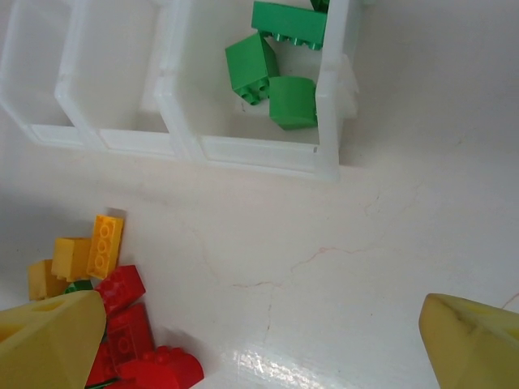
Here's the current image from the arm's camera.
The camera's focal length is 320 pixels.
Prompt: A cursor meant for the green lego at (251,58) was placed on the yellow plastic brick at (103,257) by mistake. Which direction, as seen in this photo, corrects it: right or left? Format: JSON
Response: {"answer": "right"}

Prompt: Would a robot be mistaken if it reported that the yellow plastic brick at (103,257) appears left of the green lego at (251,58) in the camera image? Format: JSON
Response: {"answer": "no"}

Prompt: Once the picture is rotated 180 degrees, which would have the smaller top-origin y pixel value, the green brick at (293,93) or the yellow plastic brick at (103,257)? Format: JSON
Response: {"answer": "the yellow plastic brick"}

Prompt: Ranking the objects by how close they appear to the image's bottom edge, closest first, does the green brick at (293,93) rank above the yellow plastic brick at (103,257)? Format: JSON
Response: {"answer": "no"}

